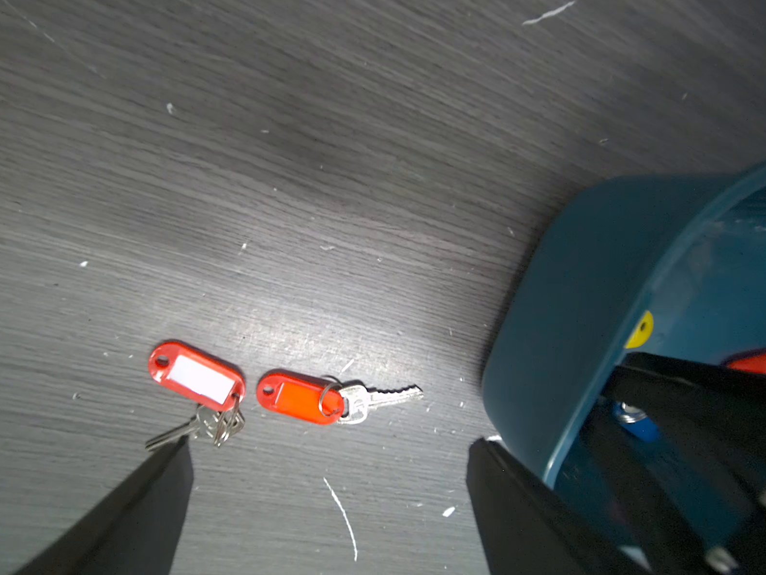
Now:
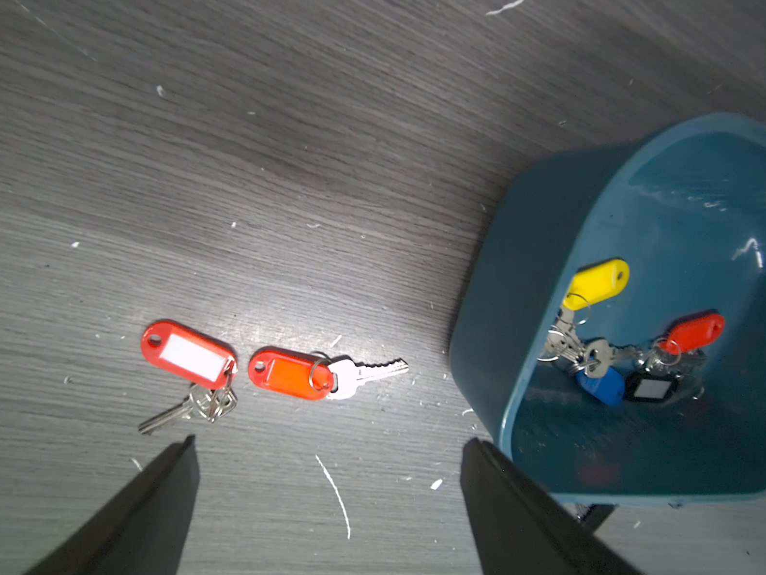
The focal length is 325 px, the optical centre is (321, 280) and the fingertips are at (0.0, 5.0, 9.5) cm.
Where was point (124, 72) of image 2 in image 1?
[133, 89]
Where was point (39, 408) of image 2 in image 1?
[48, 422]
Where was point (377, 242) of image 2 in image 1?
[394, 266]
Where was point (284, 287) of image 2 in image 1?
[295, 310]
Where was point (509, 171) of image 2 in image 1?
[541, 192]
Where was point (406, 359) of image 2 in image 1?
[421, 386]
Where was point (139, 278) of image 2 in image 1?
[147, 298]
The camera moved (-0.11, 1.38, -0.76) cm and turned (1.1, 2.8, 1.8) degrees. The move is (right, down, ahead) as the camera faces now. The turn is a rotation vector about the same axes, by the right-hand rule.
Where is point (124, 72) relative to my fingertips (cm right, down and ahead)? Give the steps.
In image 1: (133, 89)
Lens distortion: small
Without the rotation = (133, 89) rotated by (-1.1, -2.8, -1.8) degrees = (107, 98)
Parallax in y = 98 - 72 = 26 px
Pixels from centre = 98 - 280 = -182 px
Depth = (focal length × move down - pixels from centre × move ahead) / parallax = (325 × 1.38 - (-182) × (-0.76)) / 26 = (448.5 - 138.32) / 26 = 310.18 / 26 = 11.9 cm
Right of the camera ≈ -7.3 cm
Down from the camera ≈ -7.1 cm
Offset = (right, down, depth) - fingertips = (-7.3, -7.1, 11.9) - (0.0, 5.0, 9.5) = (-7.3, -12.1, 2.4) cm
Between the fingers? no
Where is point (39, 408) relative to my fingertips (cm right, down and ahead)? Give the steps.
In image 1: (48, 422)
Lens distortion: small
Without the rotation = (48, 422) rotated by (-1.1, -2.8, -1.8) degrees = (22, 445)
Parallax in y = 445 - 408 = 37 px
Pixels from centre = 445 - 280 = 165 px
Depth = (focal length × move down - pixels from centre × move ahead) / parallax = (325 × 1.38 - 165 × (-0.76)) / 37 = (448.5 - (-125.4)) / 37 = 573.9 / 37 = 15.5 cm
Right of the camera ≈ -13.5 cm
Down from the camera ≈ 5.7 cm
Offset = (right, down, depth) - fingertips = (-13.5, 5.7, 15.5) - (0.0, 5.0, 9.5) = (-13.5, 0.7, 6.0) cm
Between the fingers? no
